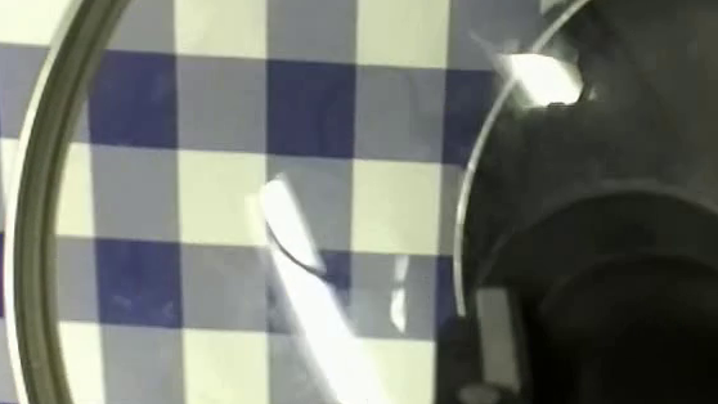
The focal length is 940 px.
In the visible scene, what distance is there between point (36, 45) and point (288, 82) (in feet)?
0.37

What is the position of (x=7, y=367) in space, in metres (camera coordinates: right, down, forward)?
(-0.170, 0.082, 0.483)

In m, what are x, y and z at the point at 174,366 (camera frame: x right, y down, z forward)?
(-0.089, 0.081, 0.474)

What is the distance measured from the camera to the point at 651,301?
14.7cm

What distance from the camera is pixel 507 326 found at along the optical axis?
14.8cm

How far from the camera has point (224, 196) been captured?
1.484 ft

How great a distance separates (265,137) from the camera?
0.44 metres

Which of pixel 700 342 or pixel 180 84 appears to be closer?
pixel 700 342

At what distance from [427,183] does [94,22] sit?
0.25m

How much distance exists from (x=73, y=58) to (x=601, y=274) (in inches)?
4.66

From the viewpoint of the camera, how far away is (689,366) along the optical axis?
148 mm

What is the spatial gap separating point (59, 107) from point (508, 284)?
0.10 m

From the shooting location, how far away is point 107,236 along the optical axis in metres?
0.46

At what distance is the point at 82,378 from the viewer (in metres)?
0.48

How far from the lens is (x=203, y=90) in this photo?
1.453 ft

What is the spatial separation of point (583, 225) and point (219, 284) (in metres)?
0.32

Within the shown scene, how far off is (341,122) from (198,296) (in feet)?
0.36

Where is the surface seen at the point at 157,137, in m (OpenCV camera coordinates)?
(-0.091, -0.029, 0.449)

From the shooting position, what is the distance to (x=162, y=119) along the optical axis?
447mm
